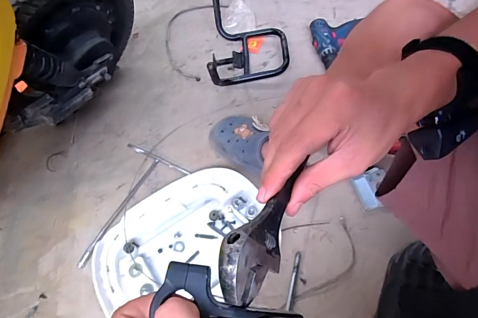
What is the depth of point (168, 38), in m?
0.963
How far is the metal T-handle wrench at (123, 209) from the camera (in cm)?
72.6
